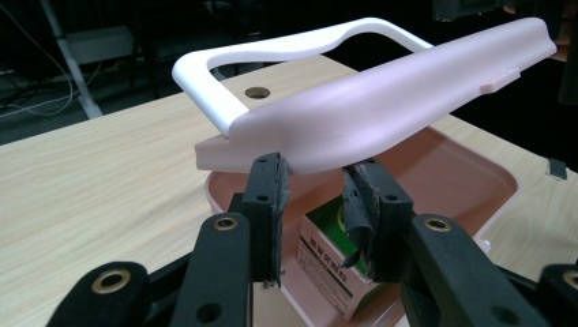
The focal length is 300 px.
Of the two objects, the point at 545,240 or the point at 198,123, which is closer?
the point at 545,240

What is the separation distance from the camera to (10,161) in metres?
0.40

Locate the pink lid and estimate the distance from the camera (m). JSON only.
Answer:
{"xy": [382, 111], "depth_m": 0.103}

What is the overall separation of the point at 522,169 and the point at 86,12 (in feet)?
6.85

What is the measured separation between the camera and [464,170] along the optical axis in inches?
10.91

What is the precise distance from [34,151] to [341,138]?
494mm

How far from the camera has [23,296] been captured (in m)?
0.27

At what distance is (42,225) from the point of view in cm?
32.6

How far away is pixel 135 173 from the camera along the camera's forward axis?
395 millimetres

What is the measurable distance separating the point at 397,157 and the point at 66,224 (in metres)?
0.38

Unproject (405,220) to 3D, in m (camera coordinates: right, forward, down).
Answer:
(0.030, 0.075, 0.014)

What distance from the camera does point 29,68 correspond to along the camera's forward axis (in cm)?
162.1

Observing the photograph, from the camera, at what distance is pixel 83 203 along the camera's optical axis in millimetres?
353

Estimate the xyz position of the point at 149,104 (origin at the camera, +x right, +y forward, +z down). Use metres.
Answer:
(-0.250, 0.527, -0.106)

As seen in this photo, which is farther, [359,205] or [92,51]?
[92,51]

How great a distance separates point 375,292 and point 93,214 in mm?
318

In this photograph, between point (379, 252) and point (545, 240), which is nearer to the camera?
point (379, 252)

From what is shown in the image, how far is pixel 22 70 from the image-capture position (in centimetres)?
161.8
